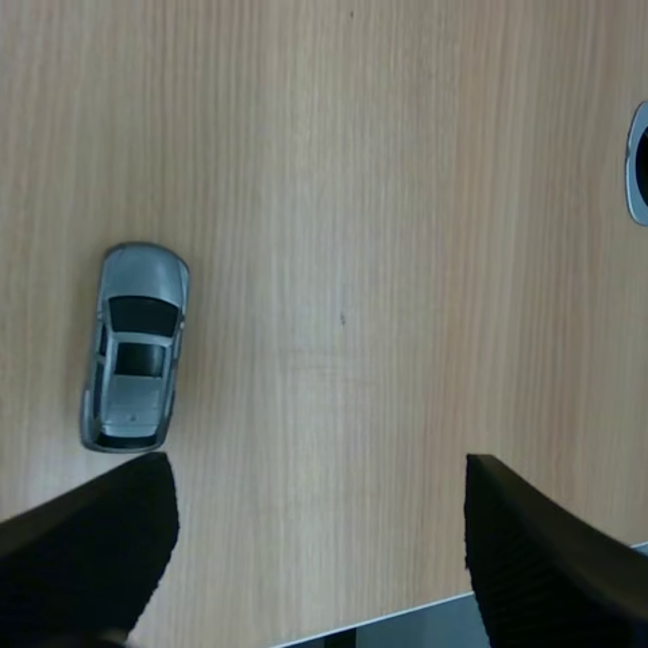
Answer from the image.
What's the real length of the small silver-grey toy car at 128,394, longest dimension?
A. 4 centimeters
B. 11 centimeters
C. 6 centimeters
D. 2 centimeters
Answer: C. 6 centimeters
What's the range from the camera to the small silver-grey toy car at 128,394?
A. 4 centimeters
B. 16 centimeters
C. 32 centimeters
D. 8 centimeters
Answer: B. 16 centimeters
